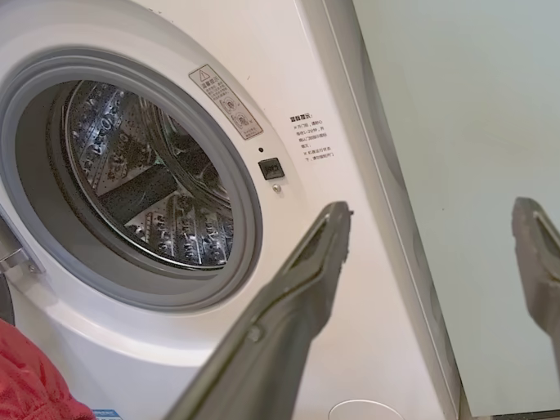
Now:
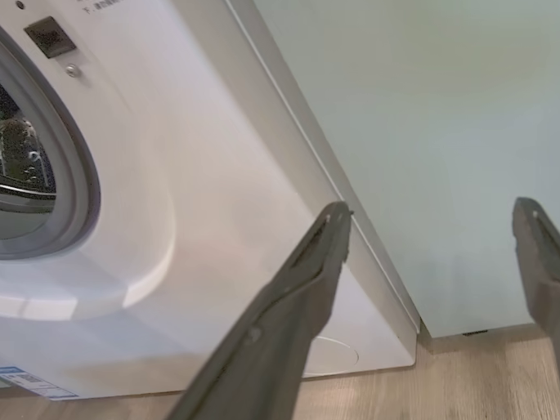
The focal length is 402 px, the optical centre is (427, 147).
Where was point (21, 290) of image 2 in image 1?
[158, 340]
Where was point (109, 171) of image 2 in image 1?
[270, 251]
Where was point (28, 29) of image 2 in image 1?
[259, 163]
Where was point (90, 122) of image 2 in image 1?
[272, 218]
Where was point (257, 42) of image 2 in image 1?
[392, 181]
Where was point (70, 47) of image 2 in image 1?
[281, 175]
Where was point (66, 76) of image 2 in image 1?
[271, 190]
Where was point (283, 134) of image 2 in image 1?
[392, 236]
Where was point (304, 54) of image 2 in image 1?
[418, 190]
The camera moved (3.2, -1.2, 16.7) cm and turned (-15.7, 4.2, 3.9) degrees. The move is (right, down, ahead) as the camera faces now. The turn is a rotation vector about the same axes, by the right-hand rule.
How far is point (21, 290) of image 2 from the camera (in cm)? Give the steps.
Same point in image 1: (158, 340)
Lens distortion: too large to triangulate
Depth by eye ≈ 41.1 cm
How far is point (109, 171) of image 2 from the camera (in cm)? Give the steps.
Same point in image 1: (270, 251)
Lens distortion: too large to triangulate
Depth by eye ≈ 30.7 cm
